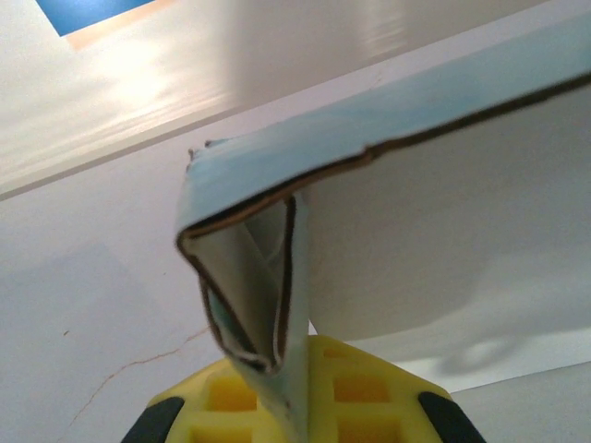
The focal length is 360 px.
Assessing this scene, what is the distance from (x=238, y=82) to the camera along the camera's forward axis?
0.428 m

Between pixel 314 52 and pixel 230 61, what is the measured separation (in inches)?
3.86

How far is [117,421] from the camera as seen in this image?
0.567 feet

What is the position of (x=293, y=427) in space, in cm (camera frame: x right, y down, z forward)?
(0.0, 3.1, 5.4)

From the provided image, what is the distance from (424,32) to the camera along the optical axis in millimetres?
427

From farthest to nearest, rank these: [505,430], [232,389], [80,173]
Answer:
[80,173]
[505,430]
[232,389]

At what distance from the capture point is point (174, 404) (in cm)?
6.1

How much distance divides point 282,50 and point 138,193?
0.228 metres

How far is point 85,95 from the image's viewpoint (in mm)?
410

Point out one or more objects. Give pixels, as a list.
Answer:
- paper box [443,212]

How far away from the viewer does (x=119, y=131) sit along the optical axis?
0.439 metres

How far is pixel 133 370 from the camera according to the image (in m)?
0.192

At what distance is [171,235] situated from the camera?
27.6 centimetres

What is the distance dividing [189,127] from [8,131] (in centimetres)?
20.8

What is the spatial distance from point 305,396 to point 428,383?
2.3cm

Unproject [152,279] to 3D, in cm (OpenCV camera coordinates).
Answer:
(-9.6, 3.9, 24.4)

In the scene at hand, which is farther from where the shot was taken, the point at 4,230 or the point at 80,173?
the point at 80,173

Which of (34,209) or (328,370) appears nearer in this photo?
(328,370)
